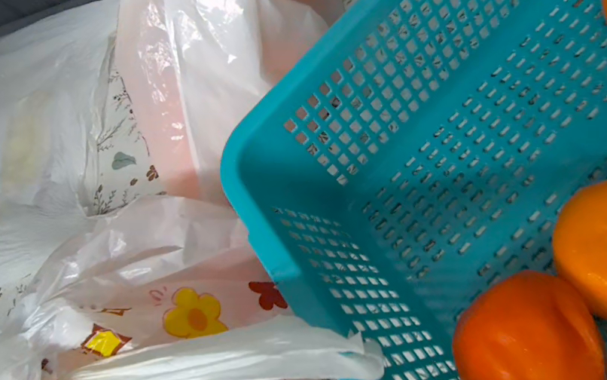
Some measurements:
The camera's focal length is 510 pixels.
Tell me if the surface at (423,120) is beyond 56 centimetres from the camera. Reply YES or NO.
NO.
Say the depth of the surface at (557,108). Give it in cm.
33.3 centimetres.
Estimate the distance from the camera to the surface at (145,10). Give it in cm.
32.8 centimetres.
